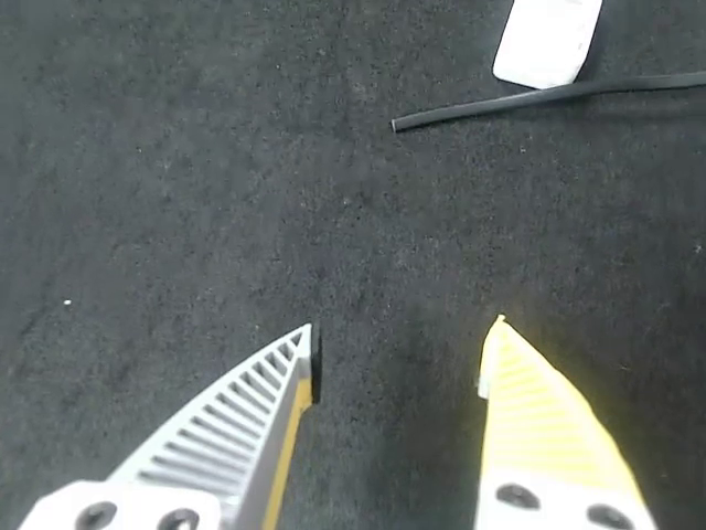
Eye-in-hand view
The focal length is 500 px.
distance from camera to the white block located at column 549, row 40? In millimeters, please. Leave out the unit.
Answer:
175
how far away is the point at column 412, row 417 from the camera in this shot
In millimeters, please. Leave out the unit.
Answer:
161
what depth is the point at column 281, row 231 at
In millimeters, please. Leave out the unit.
Answer:
181
how far is the point at column 86, row 258 from the white block located at column 549, row 40 in real life
In millimeters, please. Leave out the unit.
Answer:
182
Distance of the point at column 89, row 434 from the lens? In millimeters, please. Leave out the unit.
Answer:
165
What depth would a depth sensor at the camera report for the point at column 579, row 104? In millimeters, please. Leave out the unit.
Answer:
189
From the camera's point of view, is the point at column 264, row 195 more than 300 mm away?
Answer:
No
Which sits in front relative to the camera, the point at column 639, row 456 or the point at column 86, row 258?
Answer:
point at column 639, row 456
